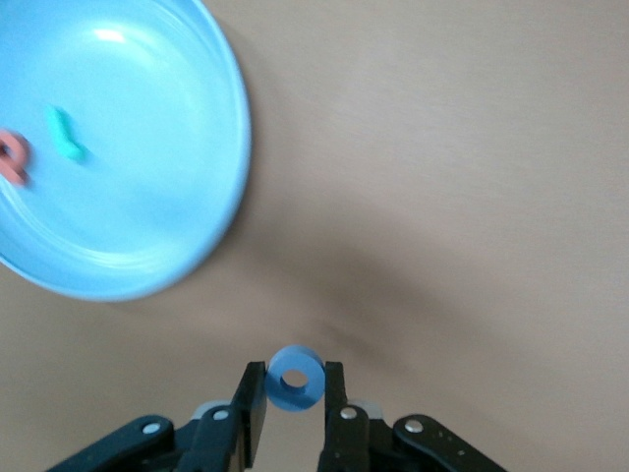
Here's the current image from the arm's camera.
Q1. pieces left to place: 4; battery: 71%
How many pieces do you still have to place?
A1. 4 pieces

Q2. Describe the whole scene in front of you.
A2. You are looking down at a plain beige surface with a round blue plate partly in view at the upper left. A small teal piece and a reddish piece with a hole lie on the plate. Your black gripper is holding a blue ring at the bottom of the view.

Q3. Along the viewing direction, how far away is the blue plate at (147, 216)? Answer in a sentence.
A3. It's about 23.7 cm away.

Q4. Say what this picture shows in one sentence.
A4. It shows your black gripper holding a small blue ring over a beige surface, near a blue plate with a couple of small colourful pieces on it.

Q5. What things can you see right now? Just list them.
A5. A plate, a blue ring, a teal piece, a reddish piece and your gripper.

